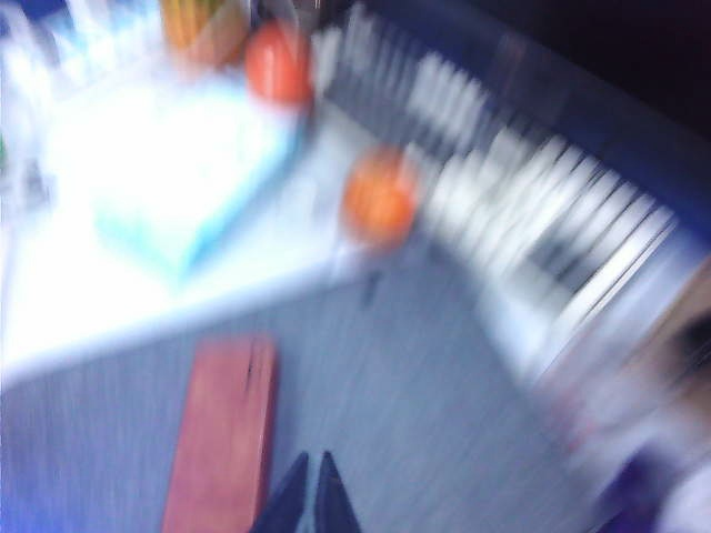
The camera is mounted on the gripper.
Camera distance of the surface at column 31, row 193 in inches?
21.9
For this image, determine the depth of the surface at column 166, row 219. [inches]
19.8
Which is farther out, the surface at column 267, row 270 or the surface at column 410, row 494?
surface at column 267, row 270
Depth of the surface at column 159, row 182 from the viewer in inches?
20.8
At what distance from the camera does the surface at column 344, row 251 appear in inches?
21.6
